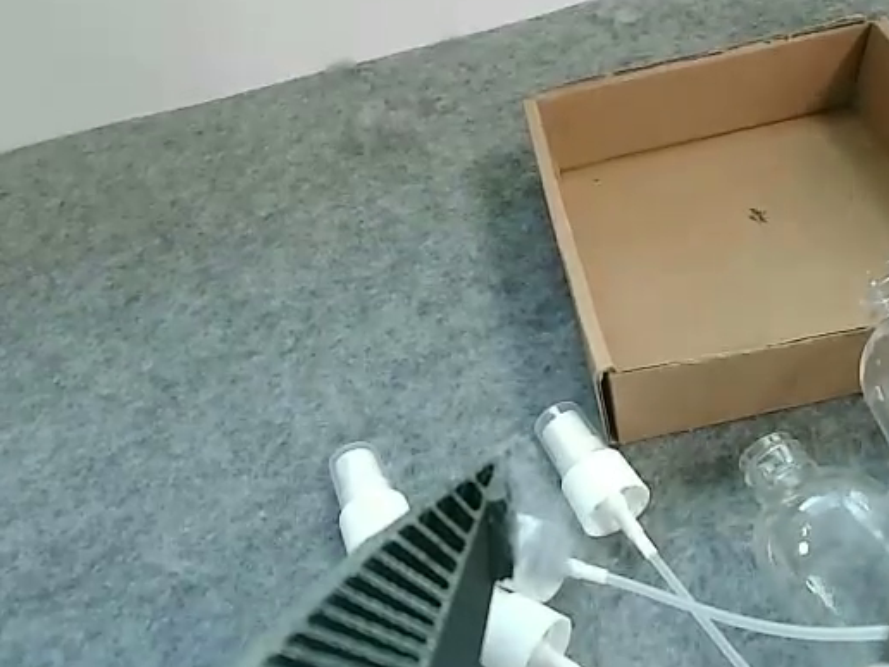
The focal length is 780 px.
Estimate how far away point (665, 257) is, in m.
0.305
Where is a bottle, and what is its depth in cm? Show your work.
Location: (827, 531)
Edges: (815, 622), (822, 467)
Size in pixels = √((822 − 815)² + (622 − 467)²) = 155 px
Physical size ≈ 4.8 cm
Depth = focal length × physical size / size in pixels = 780 × 4.8 / 155 = 24.2 cm
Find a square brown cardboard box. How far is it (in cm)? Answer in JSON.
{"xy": [731, 190], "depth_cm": 32.3}
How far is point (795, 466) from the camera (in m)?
0.243
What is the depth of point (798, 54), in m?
0.323
